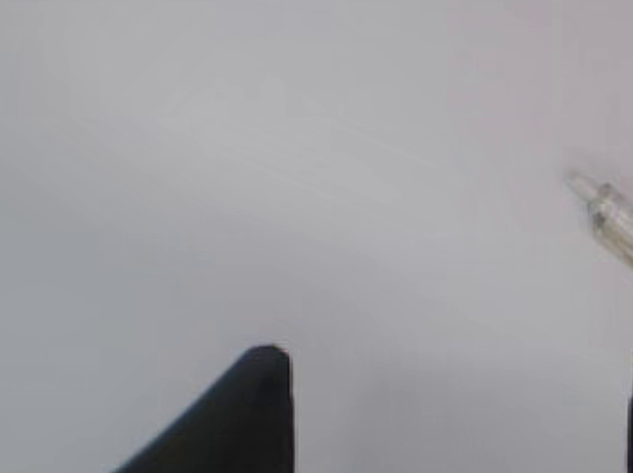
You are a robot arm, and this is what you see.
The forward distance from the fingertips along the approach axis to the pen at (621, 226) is 15.9 centimetres.
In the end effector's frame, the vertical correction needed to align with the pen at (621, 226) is 4.5 centimetres down.
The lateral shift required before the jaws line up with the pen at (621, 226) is 5.2 centimetres to the right.
